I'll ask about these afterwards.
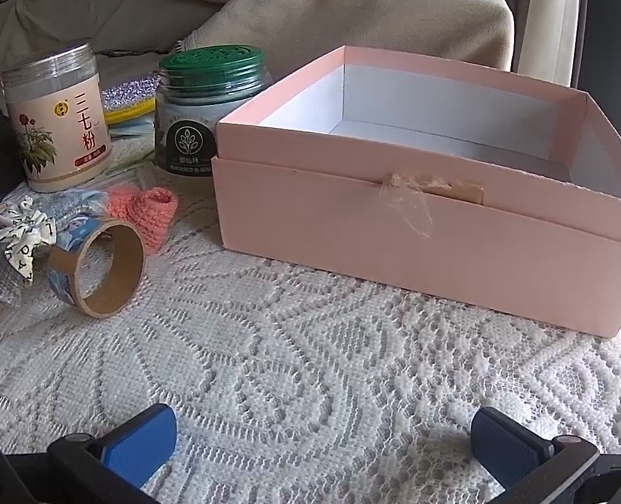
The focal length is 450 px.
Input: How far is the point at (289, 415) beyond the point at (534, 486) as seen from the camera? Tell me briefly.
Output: The point at (289, 415) sits 8.5 cm further back.
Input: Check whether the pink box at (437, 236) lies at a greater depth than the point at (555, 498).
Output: Yes.
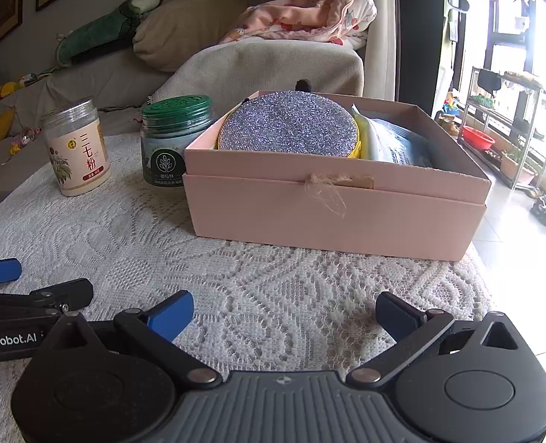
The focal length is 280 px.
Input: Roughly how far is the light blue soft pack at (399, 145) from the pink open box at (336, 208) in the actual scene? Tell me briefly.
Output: Somewhere around 10.1 cm.
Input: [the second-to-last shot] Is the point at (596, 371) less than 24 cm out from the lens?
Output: Yes.
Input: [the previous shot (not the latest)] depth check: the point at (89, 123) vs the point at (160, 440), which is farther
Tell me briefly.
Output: The point at (89, 123) is further.
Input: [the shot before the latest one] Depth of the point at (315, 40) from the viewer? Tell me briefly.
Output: Approximately 38.4 cm.
